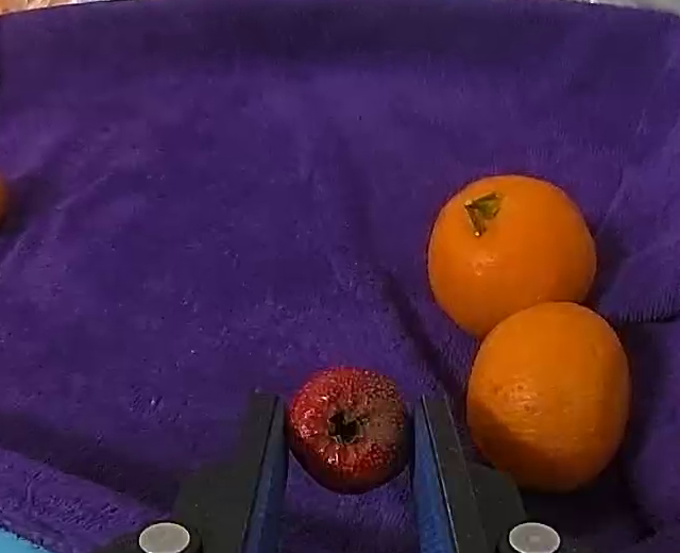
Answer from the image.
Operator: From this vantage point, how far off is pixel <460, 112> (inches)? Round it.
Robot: About 9 in from the camera.
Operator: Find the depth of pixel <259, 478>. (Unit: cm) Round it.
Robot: I'd say 9 cm.
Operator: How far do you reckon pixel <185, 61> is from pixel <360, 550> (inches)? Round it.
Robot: roughly 8 in
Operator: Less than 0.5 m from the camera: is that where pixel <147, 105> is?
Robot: Yes
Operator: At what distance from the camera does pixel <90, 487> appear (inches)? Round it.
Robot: Approximately 5 in.
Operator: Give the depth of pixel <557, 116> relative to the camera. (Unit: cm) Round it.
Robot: Depth: 21 cm.
